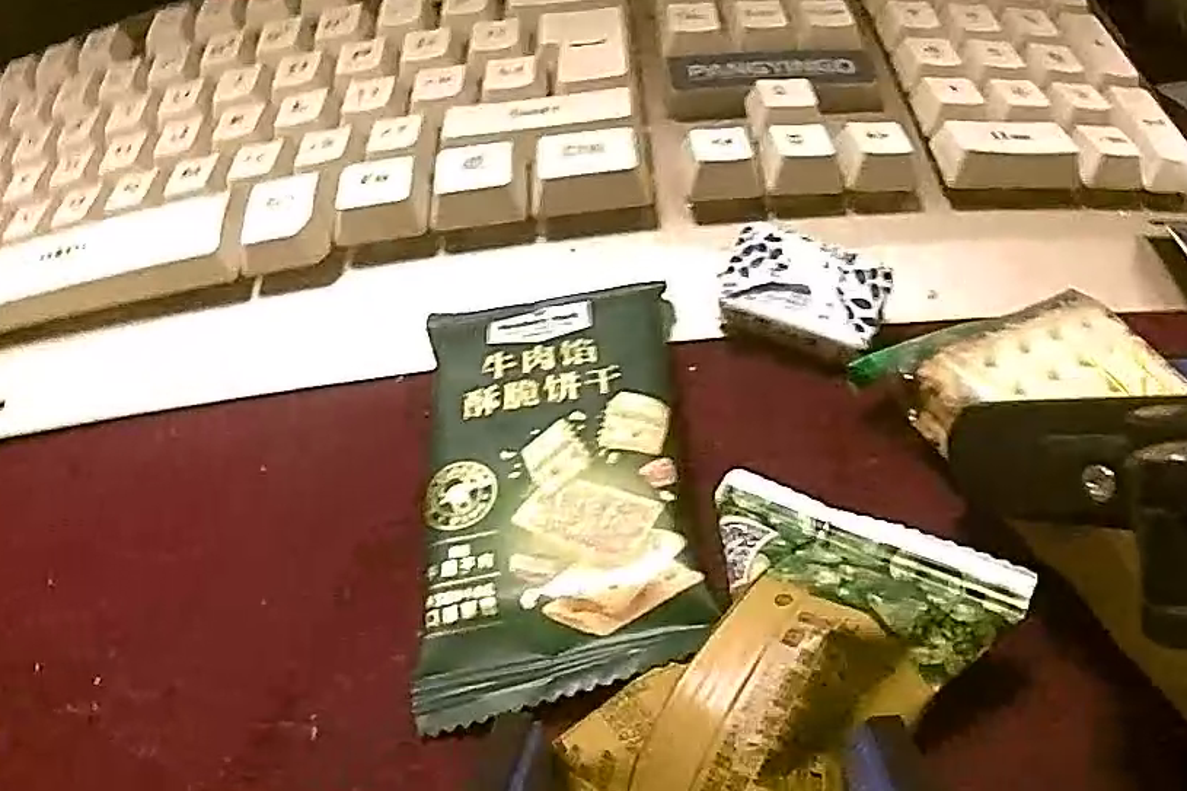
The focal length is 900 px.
the dark green biscuit packet @ x=560, y=558 width across ... 1.8 inches
